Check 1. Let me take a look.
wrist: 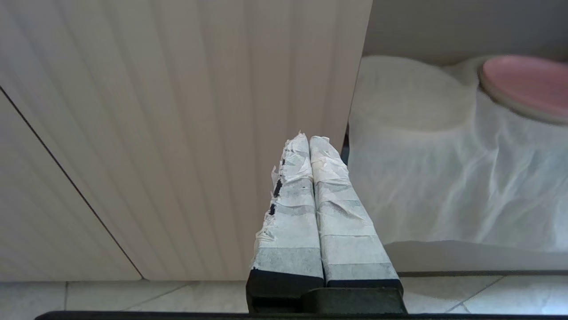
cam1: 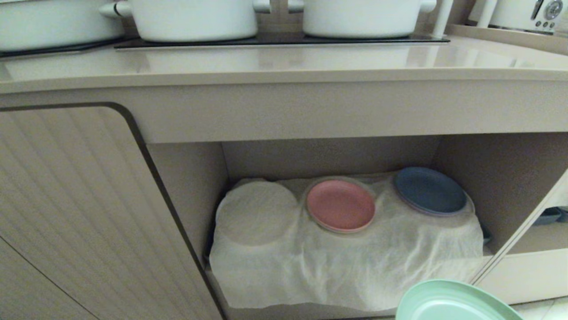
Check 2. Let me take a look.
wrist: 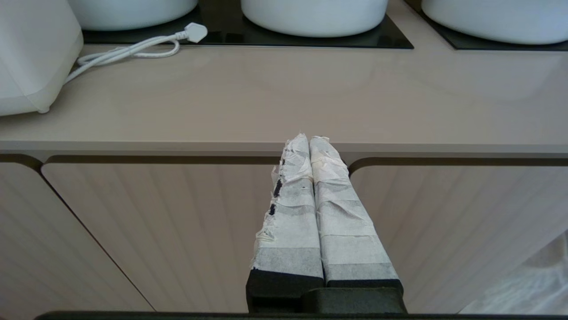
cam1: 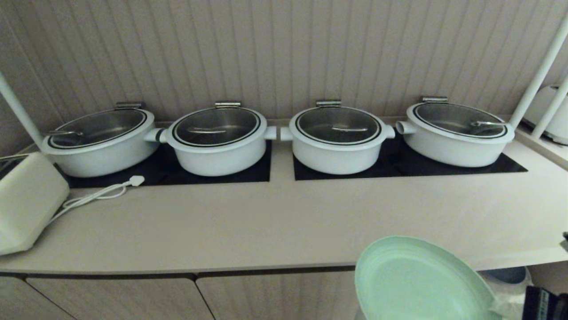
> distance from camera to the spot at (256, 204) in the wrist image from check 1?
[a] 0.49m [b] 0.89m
a
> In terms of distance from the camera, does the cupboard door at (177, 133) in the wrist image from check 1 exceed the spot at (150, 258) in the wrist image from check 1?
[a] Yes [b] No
b
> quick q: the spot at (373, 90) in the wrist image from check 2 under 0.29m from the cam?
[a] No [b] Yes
a
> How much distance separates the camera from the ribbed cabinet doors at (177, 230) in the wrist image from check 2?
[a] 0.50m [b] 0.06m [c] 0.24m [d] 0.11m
a
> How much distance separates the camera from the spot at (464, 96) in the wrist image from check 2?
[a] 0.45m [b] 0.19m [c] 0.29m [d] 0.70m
a
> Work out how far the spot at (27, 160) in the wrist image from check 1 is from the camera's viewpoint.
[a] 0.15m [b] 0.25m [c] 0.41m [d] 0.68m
c
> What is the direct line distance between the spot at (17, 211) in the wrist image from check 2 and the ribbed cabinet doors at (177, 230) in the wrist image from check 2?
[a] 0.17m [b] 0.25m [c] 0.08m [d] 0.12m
b
